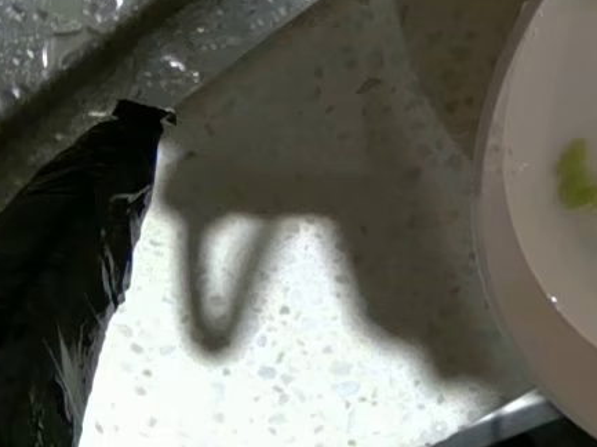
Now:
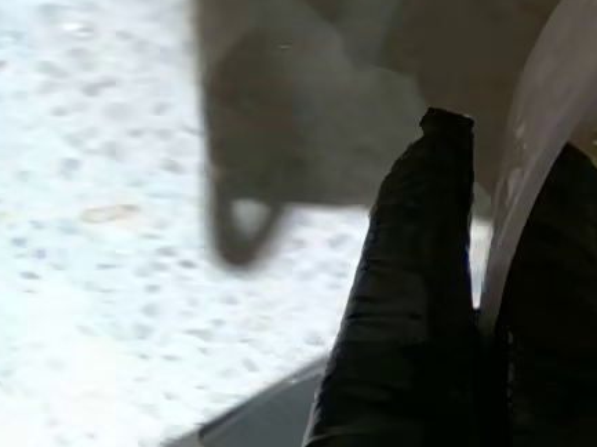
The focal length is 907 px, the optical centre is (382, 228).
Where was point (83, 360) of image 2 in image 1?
[361, 361]
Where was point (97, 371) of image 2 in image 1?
[371, 372]
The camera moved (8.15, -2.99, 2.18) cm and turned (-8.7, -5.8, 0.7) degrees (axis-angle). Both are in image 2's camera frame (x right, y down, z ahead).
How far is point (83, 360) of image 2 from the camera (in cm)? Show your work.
Match in image 1: (361, 361)
Lens distortion: small
Corrected for the turn = (361, 361) rotated by (8.7, 5.8, -0.7) degrees = (454, 222)
Shift in x = 454 − 83 = 371 px
Pixels from centre = 454 − 382 = 72 px
Depth = (focal length × move right − pixels from centre × move ahead) / shift = (907 × 8.15 − 72 × 2.18) / 371 = (7392.05 − 156.96) / 371 = 7235.09 / 371 = 19.5 cm
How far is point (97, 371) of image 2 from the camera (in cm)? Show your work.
Match in image 1: (371, 372)
Lens distortion: small
Corrected for the turn = (371, 372) rotated by (8.7, 5.8, -0.7) degrees = (464, 233)
Shift in x = 464 − 97 = 367 px
Pixels from centre = 464 − 382 = 82 px
Depth = (focal length × move right − pixels from centre × move ahead) / shift = (907 × 8.15 − 82 × 2.18) / 367 = (7392.05 − 178.76) / 367 = 7213.29 / 367 = 19.7 cm
